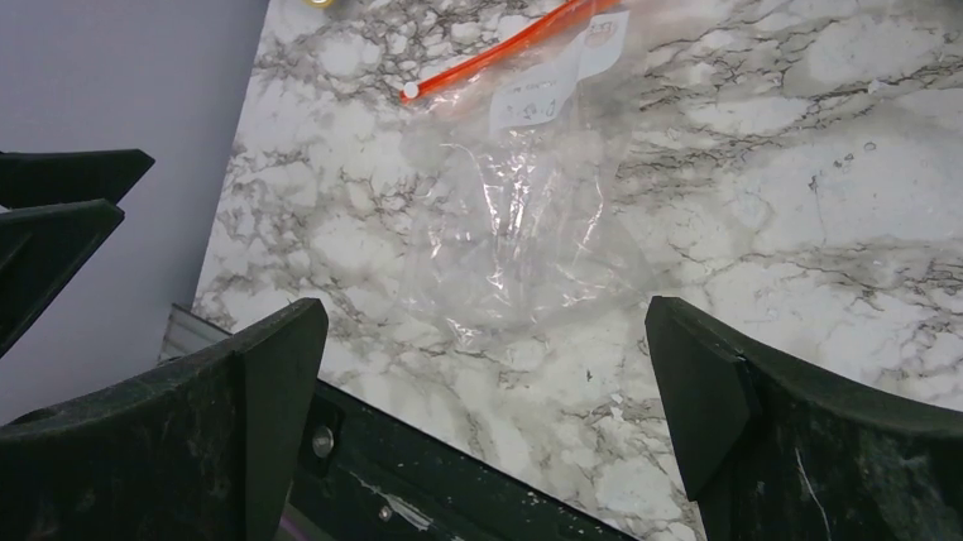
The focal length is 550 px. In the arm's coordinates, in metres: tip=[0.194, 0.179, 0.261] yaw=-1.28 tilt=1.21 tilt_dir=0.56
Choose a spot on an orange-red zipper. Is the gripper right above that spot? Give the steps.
Orange-red zipper: pixel (592, 3)
Going straight down, the gripper lands at: (722, 349)
Gap right in the image ~ -0.064 m
Gap up in the image ~ 0.265 m
Image right, in the arm's axes = (cos(yaw), sin(yaw)) = (cos(-1.28), sin(-1.28)) = (0.287, -0.958)
Image up, in the arm's axes = (-sin(yaw), cos(yaw)) = (0.958, 0.287)
Move = gap right * image right + gap up * image up = -0.064 * (0.287, -0.958) + 0.265 * (0.958, 0.287) = (0.236, 0.137) m
New position = tip + move = (0.194, 0.179) + (0.236, 0.137) = (0.430, 0.316) m
Distance to move = sqrt(0.236**2 + 0.137**2) = 0.273 m
Lined up (within 0.02 m)? 0.273 >= 0.02, so no
